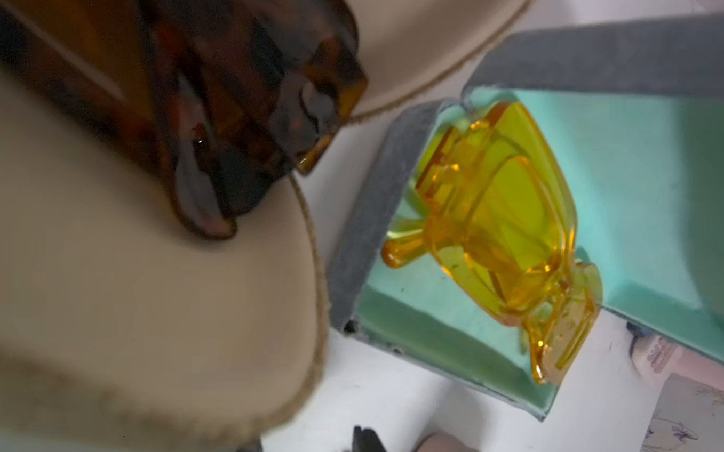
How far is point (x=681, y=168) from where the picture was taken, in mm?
86 millimeters from the camera.

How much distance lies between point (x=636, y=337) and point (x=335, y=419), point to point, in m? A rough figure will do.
I get 0.35 meters.

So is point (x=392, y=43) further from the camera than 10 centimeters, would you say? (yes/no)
No

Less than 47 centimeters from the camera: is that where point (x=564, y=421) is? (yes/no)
Yes

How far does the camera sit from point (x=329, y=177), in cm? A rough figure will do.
I'd say 10 centimeters.

